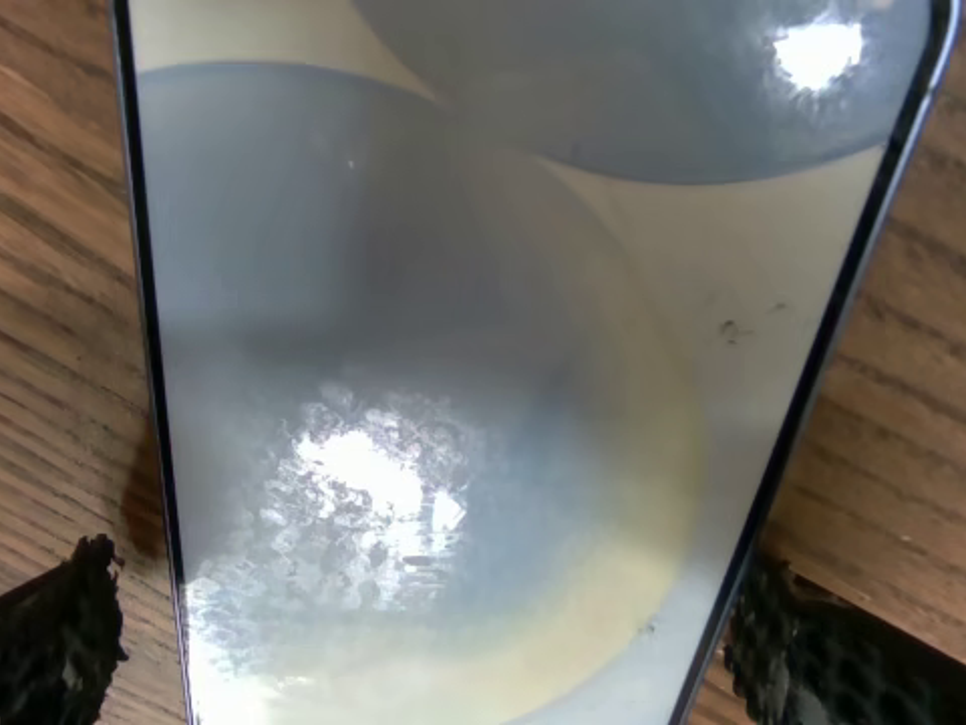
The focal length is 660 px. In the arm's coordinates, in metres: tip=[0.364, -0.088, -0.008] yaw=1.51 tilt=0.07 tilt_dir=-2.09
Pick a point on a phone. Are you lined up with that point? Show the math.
Phone: pixel (508, 212)
Spot straight below the gripper: (431, 582)
Gap right in the picture: about 0.009 m
Gap up in the picture: about 0.055 m
Picture right, in the arm's axes = (cos(yaw), sin(yaw)) = (cos(1.51), sin(1.51)) = (0.061, 0.998)
Picture up, in the arm's axes = (-sin(yaw), cos(yaw)) = (-0.998, 0.061)
Move = gap right * picture right + gap up * picture up = 0.009 * (0.061, 0.998) + 0.055 * (-0.998, 0.061) = (-0.054, 0.012) m
New position = tip + move = (0.364, -0.088) + (-0.054, 0.012) = (0.310, -0.076) m
Distance to move = sqrt((-0.054)^2 + 0.012^2) = 0.055 m
Lined up (within 0.02 m)? 0.055 >= 0.02, so no
